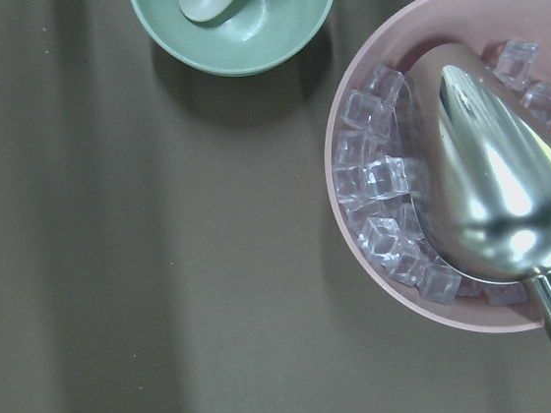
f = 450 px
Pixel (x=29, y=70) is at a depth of 33.7 cm.
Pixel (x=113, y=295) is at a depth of 34.0 cm.
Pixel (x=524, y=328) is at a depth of 25.9 cm.
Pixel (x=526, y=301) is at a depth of 27.8 cm.
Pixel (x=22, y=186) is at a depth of 33.6 cm.
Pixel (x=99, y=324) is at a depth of 33.9 cm.
